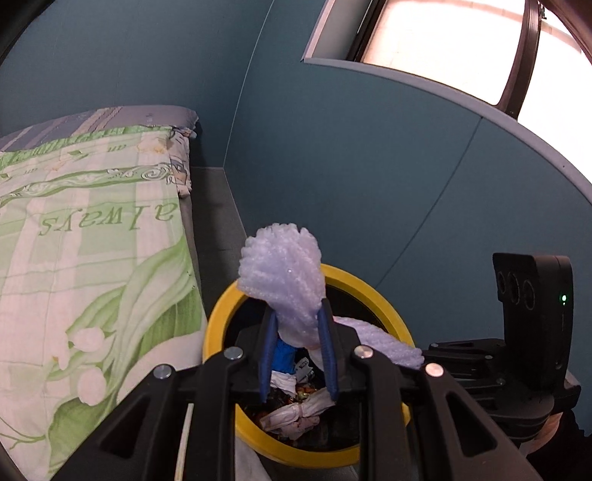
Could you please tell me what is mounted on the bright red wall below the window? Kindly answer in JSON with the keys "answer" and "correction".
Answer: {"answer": null, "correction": "The wall below the window is blue-grey, not bright red, and nothing is seen mounted on it."}
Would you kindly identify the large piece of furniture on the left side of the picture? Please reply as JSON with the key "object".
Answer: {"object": "bed"}
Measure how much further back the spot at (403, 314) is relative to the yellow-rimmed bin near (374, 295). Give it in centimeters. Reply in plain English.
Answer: 6.1 cm farther.
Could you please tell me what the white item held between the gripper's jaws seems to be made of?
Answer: It seems to be made of translucent plastic bubble wrap.
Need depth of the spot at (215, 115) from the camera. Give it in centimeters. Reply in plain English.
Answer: It's 138.5 cm away.
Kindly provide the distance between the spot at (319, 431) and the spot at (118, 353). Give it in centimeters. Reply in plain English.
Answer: About 36.4 cm.
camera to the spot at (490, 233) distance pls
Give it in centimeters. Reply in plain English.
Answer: Roughly 25.3 cm from the viewpoint.
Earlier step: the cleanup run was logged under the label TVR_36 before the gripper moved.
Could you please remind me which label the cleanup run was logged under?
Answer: The cleanup run was logged under the label TVR_36.
